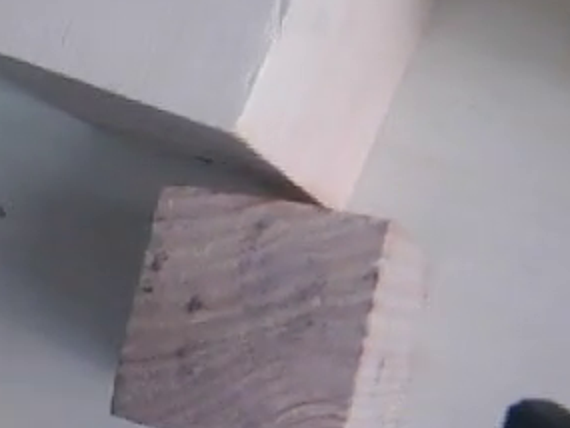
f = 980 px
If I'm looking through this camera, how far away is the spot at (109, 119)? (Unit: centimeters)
23.4
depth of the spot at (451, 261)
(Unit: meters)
0.237
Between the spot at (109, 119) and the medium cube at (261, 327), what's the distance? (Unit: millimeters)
72
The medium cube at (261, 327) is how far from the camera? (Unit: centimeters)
19.2
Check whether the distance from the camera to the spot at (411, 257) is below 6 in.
no
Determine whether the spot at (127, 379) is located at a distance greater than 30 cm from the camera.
no
